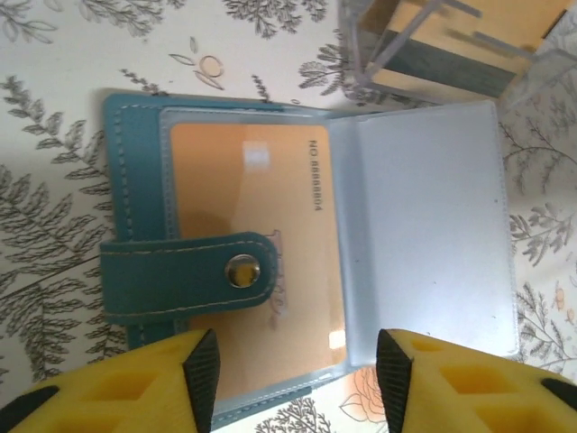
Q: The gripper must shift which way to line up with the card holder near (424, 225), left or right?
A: Right.
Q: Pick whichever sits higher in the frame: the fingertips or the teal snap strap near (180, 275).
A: The teal snap strap near (180, 275).
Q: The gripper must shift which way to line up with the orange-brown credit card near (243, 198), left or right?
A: Left.
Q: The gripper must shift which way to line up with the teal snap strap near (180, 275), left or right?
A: Left.
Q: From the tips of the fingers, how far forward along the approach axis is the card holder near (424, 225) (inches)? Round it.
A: 2 in.
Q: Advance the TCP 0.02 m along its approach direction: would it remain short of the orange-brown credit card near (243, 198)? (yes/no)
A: Yes.
